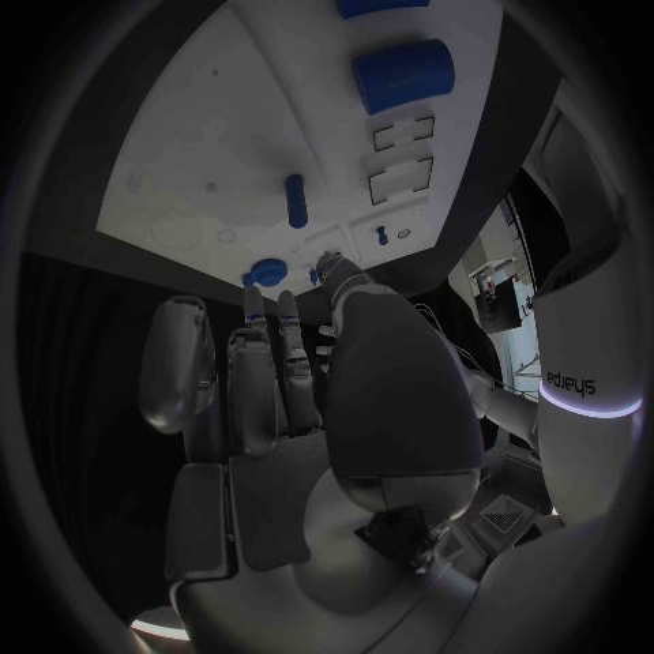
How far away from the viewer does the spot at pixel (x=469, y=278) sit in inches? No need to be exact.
54
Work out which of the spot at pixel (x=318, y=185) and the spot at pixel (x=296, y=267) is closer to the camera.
spot at pixel (x=318, y=185)
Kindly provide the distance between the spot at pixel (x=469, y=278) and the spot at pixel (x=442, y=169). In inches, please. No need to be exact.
69
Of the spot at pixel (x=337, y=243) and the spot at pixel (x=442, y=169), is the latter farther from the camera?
no
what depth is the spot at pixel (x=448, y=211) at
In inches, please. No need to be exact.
9
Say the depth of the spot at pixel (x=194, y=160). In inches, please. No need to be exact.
4
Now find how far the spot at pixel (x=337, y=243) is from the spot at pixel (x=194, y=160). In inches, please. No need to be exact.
8
